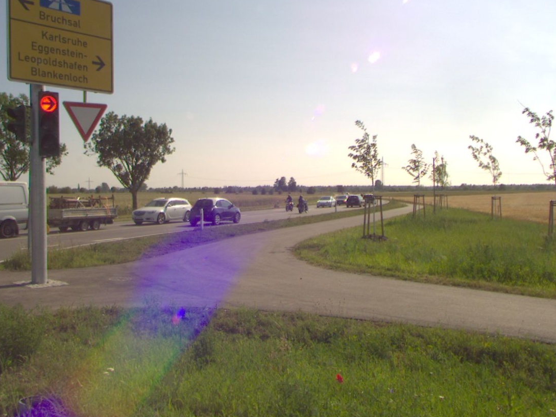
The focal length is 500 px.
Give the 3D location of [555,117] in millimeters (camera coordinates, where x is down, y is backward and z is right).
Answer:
(-3721, -22048, 11699)

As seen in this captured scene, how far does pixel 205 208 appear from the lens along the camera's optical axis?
2688 cm

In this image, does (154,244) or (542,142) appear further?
(542,142)

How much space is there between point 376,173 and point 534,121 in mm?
7553

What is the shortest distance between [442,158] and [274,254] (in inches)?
1816

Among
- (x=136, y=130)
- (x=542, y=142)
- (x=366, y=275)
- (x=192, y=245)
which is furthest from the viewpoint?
(x=136, y=130)

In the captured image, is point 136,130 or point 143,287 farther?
point 136,130

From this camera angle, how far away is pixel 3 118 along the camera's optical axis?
34.9 metres

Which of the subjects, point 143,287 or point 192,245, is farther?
point 192,245

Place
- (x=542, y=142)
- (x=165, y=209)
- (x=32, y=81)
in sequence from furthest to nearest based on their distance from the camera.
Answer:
(x=165, y=209) > (x=542, y=142) > (x=32, y=81)

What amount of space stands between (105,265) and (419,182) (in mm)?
25550

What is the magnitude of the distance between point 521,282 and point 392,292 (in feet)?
10.2

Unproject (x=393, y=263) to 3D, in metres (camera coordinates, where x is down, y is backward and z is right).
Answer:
(1.32, -12.74, 2.86)

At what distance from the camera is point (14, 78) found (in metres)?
8.43

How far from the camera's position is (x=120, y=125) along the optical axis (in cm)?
4862

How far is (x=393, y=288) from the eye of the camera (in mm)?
10199

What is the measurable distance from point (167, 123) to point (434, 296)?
43.4 m

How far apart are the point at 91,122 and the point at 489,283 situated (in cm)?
868

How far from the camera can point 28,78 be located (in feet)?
28.3

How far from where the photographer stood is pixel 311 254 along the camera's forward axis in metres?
15.5

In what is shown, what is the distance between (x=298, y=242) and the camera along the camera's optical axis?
65.6ft

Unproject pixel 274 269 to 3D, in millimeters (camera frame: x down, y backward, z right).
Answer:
(1442, -12348, -106)

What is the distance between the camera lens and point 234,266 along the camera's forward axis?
12.5 meters
